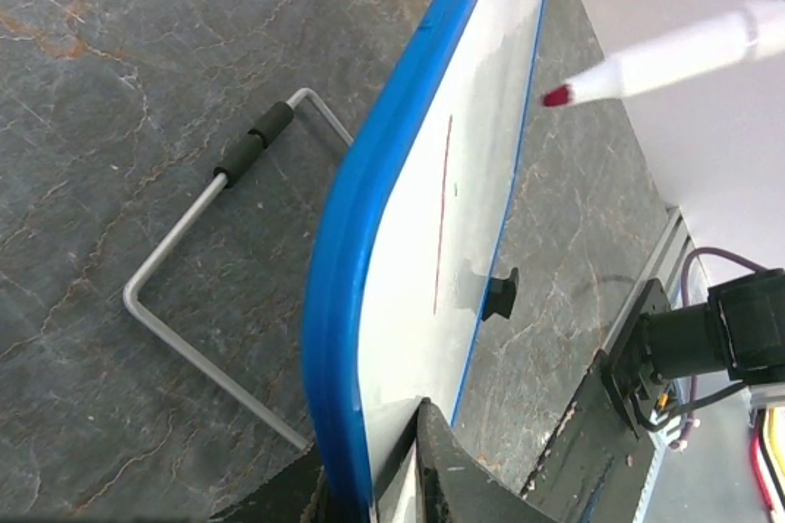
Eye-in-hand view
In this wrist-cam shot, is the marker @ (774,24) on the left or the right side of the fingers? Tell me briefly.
The answer is right.
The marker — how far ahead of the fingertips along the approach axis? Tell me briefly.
The marker: 20 mm.
